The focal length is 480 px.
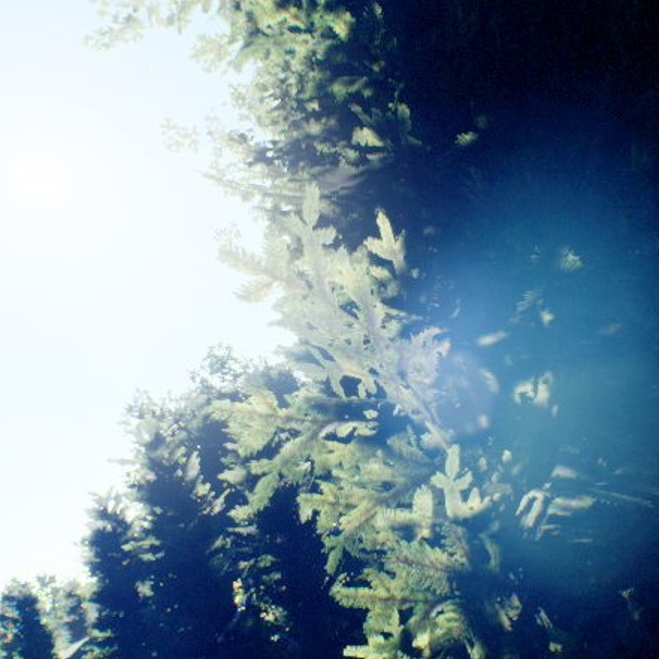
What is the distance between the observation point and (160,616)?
63.9 ft

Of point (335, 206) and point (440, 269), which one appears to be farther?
point (335, 206)

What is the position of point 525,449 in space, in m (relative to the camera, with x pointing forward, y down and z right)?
(5.63, 1.47, 2.40)

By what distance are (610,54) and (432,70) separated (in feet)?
8.34

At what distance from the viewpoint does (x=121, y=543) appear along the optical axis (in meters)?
23.7

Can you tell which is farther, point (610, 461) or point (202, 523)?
point (202, 523)

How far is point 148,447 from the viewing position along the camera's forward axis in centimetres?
2330

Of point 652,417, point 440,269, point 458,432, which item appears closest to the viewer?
point 652,417

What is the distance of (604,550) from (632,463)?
129 centimetres

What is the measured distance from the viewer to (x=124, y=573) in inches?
882

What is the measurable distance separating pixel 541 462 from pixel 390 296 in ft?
7.82

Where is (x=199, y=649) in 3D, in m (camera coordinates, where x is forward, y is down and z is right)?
(19.33, 13.04, -5.24)

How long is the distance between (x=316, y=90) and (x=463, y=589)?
589 cm

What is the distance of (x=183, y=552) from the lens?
68.4 feet

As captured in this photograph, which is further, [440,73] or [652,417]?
[440,73]

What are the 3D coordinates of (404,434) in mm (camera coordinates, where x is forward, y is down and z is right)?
(5964, 1340, 959)

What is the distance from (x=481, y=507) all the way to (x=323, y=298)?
7.83 ft

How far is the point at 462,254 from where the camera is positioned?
6428 millimetres

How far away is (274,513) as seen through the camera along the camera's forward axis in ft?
61.0

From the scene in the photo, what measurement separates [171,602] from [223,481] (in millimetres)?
18172

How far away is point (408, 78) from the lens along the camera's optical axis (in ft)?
20.0

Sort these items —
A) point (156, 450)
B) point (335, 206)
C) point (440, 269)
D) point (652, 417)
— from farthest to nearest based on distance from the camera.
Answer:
point (156, 450) > point (335, 206) > point (440, 269) > point (652, 417)

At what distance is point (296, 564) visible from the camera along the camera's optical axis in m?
19.0
